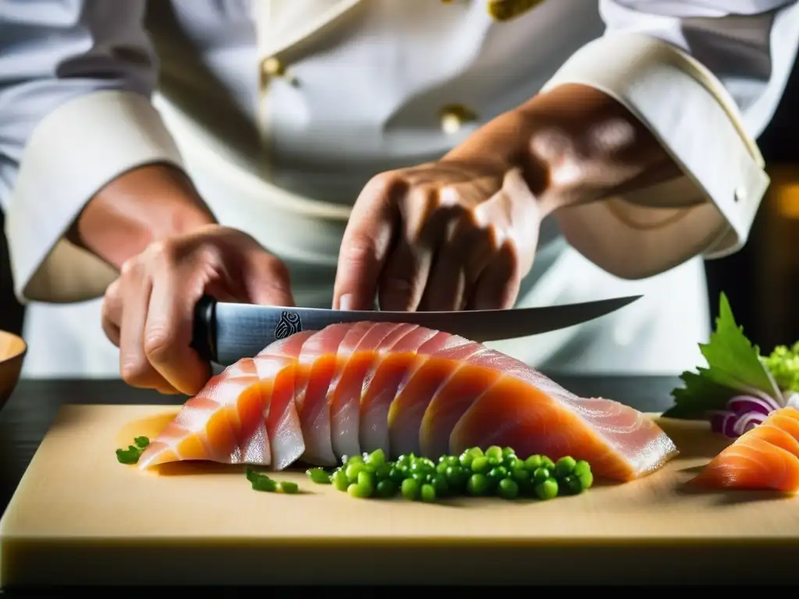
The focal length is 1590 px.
<question>Find out if the knife is farther than 0.5 meters from the camera
Reply YES or NO.</question>
<answer>YES</answer>
<question>Straight-line distance, the point at (235,409) to the raw fish fillet at (399,406)?</question>
<answer>approx. 0.07 meters</answer>
<question>Could you check if the jacket cuff at (691,147) is closer to the camera than 2 meters? Reply YES or NO.</question>
<answer>YES</answer>
<question>I'd like to know the distance between the jacket cuff at (691,147) and the knife at (274,324).</question>
<answer>approx. 0.28 meters</answer>
<question>Is the raw fish fillet at (399,406) less than 0.5 meters away from where the picture was taken? Reply YES or NO.</question>
<answer>NO</answer>
<question>Find how much deeper the point at (306,173) is than the point at (235,409) in this image.</question>
<answer>approx. 0.31 meters</answer>
<question>What's the depth to the point at (86,118)?</question>
<answer>approx. 0.91 meters</answer>
